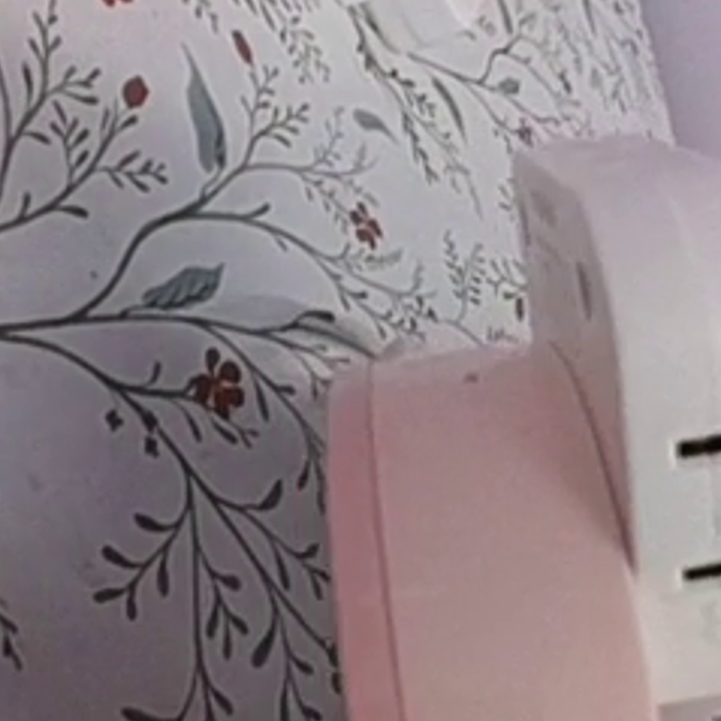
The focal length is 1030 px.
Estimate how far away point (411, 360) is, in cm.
11.5
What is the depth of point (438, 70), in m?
0.344
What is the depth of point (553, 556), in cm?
9.5
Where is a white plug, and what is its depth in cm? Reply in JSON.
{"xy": [656, 279], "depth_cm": 8.7}
